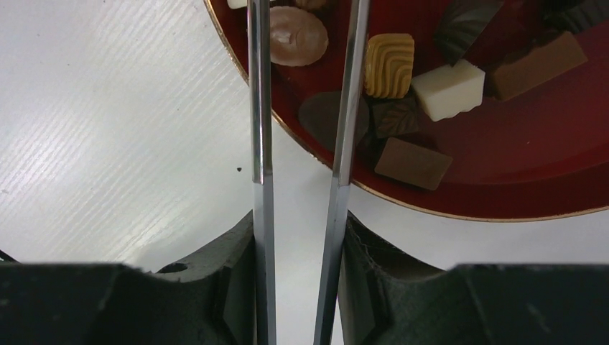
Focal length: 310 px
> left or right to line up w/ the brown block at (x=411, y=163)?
Right.
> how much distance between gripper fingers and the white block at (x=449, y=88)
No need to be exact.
0.09 meters.
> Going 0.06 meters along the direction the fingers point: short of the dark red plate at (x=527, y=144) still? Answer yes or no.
No.
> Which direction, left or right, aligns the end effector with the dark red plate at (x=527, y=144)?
Right.
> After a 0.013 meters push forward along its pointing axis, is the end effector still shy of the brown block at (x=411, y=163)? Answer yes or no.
Yes.
